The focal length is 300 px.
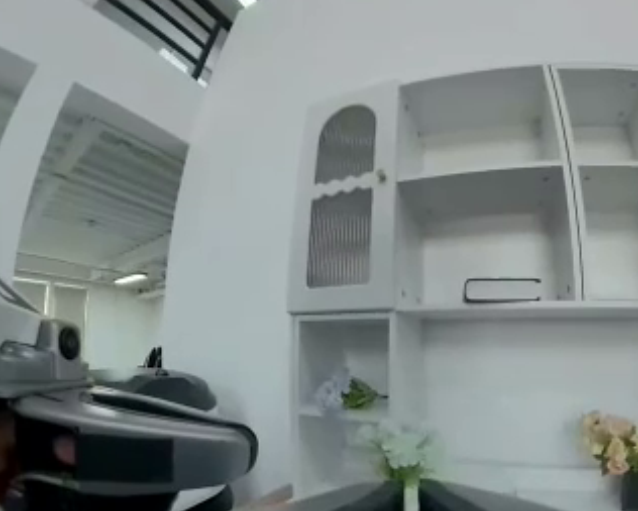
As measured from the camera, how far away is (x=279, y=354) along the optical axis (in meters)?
1.13

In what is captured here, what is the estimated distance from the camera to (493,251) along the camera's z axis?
31.40 inches

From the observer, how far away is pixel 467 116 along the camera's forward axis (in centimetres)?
89.3

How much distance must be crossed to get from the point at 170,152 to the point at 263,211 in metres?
1.17

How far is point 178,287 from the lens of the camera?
1.66 m

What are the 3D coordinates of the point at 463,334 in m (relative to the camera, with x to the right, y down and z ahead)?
(0.409, 0.218, 0.785)

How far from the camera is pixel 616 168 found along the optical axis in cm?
47.9

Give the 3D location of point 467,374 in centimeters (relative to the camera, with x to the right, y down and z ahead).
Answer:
(41.2, 33.1, 74.4)

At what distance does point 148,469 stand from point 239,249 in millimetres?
1336

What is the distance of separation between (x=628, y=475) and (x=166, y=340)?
6.591 feet

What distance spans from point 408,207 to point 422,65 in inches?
27.10

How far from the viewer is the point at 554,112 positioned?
587 mm

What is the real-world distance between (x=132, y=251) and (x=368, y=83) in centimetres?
472.0

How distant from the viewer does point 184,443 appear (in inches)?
4.60

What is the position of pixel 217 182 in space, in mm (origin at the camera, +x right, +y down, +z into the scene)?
(-530, -380, 1664)

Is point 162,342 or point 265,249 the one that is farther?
point 162,342

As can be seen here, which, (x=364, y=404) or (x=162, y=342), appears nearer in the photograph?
(x=364, y=404)

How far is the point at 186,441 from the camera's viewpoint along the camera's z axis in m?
0.12

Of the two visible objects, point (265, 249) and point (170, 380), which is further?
point (265, 249)

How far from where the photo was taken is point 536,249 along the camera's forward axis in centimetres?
72.7

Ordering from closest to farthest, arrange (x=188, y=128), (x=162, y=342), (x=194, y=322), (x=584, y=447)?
(x=584, y=447) < (x=194, y=322) < (x=162, y=342) < (x=188, y=128)

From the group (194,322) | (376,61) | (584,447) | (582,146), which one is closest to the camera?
(584,447)

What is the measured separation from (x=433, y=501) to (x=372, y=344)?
2.893 feet
